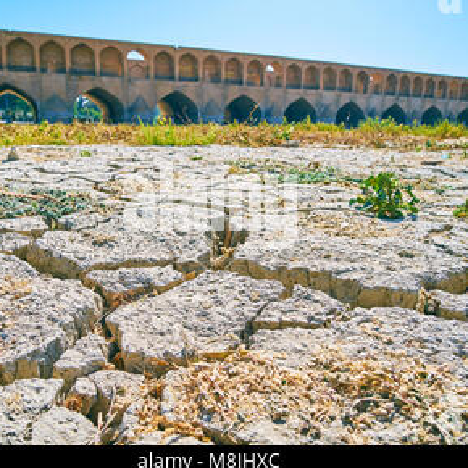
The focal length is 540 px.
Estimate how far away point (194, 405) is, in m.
1.093
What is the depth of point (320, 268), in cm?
155.0
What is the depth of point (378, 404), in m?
1.078
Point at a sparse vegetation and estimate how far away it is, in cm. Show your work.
Pixel: (386, 197)
Endpoints: (352, 199), (417, 202)
Apparent span = √((417 - 352)² + (202 - 199)²) = 65 px
Actual span ≈ 25.6 cm
Distance from the camera = focal length · actual span / apparent span = 540 · 25.6 / 65 = 212.7 cm
